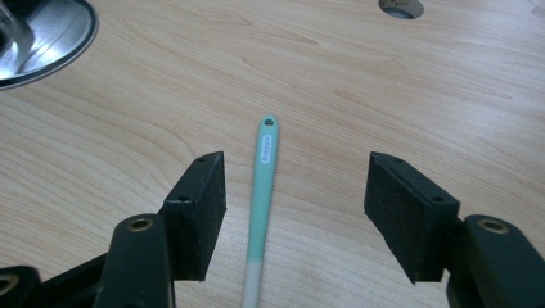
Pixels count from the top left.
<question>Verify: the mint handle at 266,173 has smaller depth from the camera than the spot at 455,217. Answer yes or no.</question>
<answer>no</answer>
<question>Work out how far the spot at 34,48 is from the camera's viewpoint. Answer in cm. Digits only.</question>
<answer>25.1</answer>
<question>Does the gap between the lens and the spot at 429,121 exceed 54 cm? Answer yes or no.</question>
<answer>no</answer>
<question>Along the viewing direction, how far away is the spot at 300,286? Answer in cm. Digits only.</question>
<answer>15.9</answer>
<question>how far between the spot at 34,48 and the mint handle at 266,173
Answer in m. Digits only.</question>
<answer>0.246</answer>
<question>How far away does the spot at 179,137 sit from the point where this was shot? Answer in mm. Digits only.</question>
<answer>211</answer>
